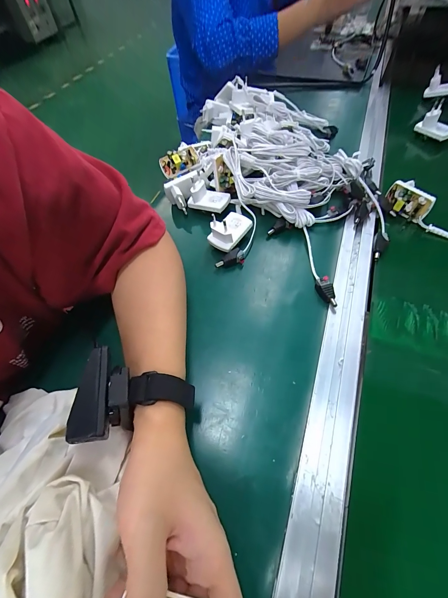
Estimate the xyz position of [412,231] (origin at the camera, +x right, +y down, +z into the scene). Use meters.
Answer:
(0.279, -0.100, 0.404)

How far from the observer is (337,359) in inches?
11.51

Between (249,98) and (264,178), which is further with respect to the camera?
(249,98)

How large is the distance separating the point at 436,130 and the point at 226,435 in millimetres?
630

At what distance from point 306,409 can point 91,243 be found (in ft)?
0.861

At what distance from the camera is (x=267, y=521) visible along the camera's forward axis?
0.222 m

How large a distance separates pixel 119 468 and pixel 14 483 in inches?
2.91

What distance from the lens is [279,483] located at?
0.233 metres

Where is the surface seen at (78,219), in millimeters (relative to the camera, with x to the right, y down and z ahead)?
(-128, -69, 239)

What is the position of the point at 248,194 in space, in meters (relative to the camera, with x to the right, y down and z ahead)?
(0.035, -0.145, 0.380)

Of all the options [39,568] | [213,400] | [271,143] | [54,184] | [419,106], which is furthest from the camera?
[419,106]

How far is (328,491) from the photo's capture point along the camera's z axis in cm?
22.8

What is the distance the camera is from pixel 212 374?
11.38 inches

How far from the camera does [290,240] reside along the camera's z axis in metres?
0.390

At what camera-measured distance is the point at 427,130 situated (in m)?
0.505

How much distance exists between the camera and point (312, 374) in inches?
11.05

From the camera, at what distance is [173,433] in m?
0.211

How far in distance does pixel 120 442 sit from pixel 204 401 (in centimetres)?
8.2

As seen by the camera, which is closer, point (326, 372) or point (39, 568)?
point (39, 568)

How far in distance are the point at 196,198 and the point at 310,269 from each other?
0.196 m

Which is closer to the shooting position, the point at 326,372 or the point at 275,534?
the point at 275,534

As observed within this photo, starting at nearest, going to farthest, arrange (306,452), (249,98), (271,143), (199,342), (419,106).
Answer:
(306,452), (199,342), (271,143), (249,98), (419,106)

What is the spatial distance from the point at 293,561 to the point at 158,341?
20.4cm
